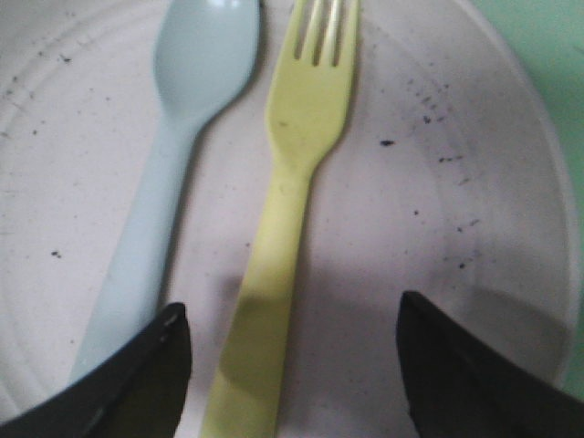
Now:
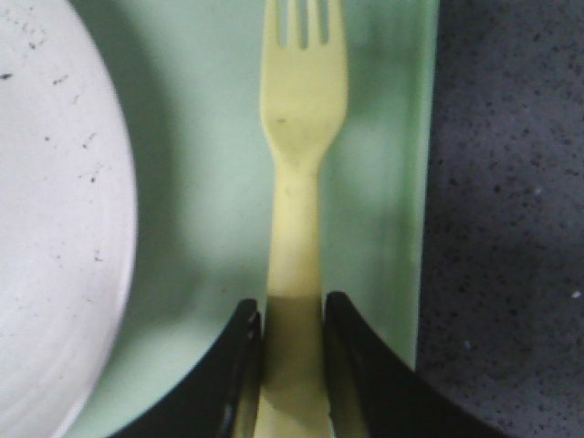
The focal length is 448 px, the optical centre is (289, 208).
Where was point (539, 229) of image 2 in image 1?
out of view
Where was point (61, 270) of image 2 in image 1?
hidden
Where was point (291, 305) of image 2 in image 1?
moved
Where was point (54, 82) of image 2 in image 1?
[440, 159]
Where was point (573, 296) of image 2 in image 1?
out of view
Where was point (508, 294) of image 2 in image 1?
out of view
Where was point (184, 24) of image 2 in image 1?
out of view
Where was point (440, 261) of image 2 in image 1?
out of view
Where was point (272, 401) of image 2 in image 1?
moved
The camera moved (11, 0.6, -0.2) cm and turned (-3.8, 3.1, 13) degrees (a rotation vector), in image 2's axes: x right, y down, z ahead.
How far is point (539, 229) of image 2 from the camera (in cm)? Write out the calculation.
In image 1: out of view, so can't triangulate
Depth ~ 14.8 cm
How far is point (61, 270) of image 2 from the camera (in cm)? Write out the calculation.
In image 1: hidden, so can't triangulate
Depth ~ 14.7 cm
